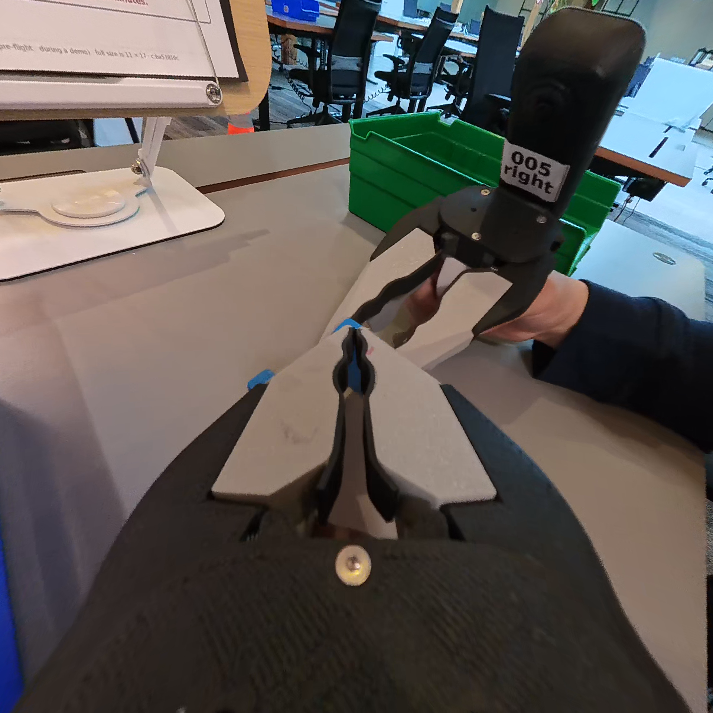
### Is pixel (375, 113) further back in the scene than pixel (136, 122)?
yes

### Which one is farther, camera-wise: pixel (673, 28) or pixel (39, 487)?
pixel (673, 28)

### Report the depth value at pixel (102, 417).
7.5 in

### How far is pixel (528, 109) from where the picture was taken?
5.6 in

### Tell me if pixel (669, 566) is beyond 5.4 in from the camera.
yes

### I'd like to know the distance between pixel (375, 113) and pixel (136, 122).
108.1 in

